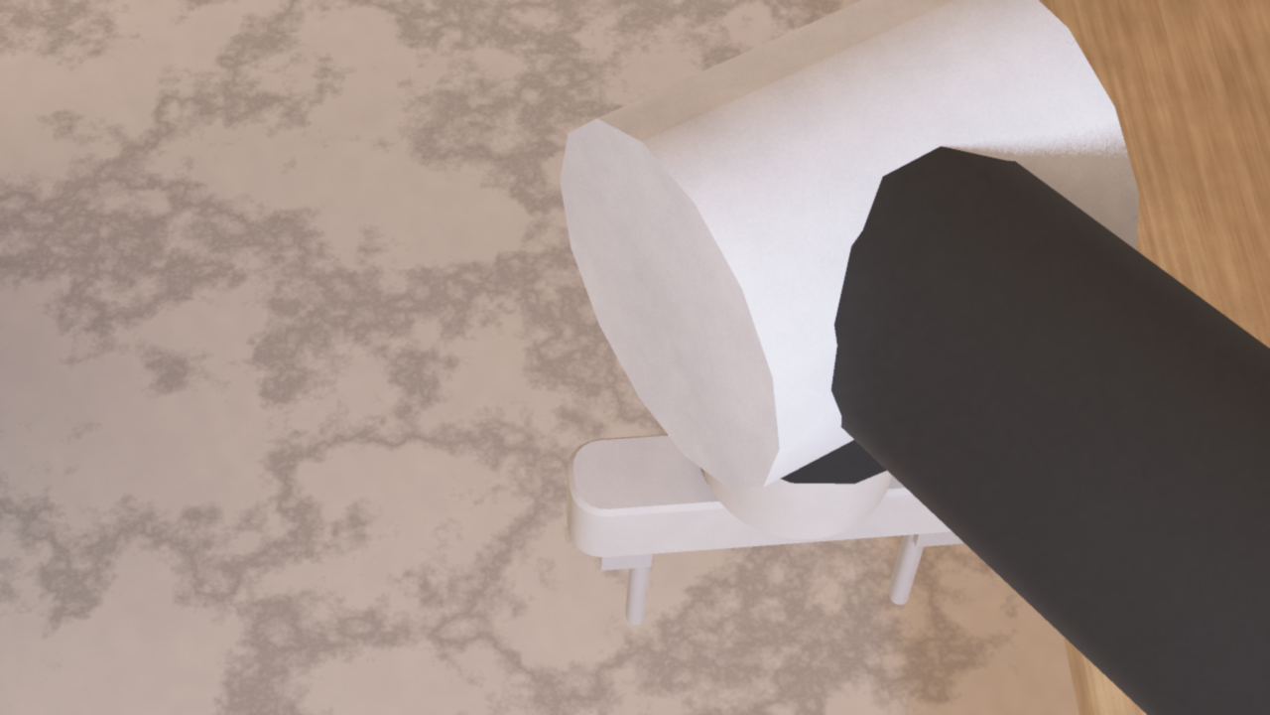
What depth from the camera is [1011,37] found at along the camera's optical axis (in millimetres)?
581

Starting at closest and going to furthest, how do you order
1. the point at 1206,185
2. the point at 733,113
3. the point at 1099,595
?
1. the point at 1099,595
2. the point at 733,113
3. the point at 1206,185

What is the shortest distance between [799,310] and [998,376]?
0.190 feet

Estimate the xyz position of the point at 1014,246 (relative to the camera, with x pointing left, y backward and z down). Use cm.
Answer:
(-9.0, -53.3, -2.6)

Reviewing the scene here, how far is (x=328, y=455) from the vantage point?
1.83 metres

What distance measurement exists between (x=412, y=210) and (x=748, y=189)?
1.47 m

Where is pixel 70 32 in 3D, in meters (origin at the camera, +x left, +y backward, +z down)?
(0.536, -2.143, -0.309)

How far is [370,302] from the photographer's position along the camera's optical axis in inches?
76.16

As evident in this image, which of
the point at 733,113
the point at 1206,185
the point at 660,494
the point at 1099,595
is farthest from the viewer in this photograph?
the point at 1206,185

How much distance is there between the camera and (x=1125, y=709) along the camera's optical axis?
38.35 inches

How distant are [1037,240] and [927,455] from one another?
0.187 feet

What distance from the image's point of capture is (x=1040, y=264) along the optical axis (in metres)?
0.53

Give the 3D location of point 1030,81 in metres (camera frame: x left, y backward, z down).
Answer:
(-0.101, -0.577, -0.070)

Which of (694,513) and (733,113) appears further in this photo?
(694,513)

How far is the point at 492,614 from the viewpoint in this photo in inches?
68.45

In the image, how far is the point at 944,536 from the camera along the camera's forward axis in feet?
2.45

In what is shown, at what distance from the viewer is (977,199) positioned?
54.8cm

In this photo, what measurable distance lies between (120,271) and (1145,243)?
1.08 meters

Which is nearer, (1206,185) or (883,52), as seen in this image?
(883,52)

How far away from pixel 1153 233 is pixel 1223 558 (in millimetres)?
704

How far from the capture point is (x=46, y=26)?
2.15m

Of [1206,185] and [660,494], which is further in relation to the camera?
[1206,185]

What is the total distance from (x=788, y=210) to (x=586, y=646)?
1.20 meters
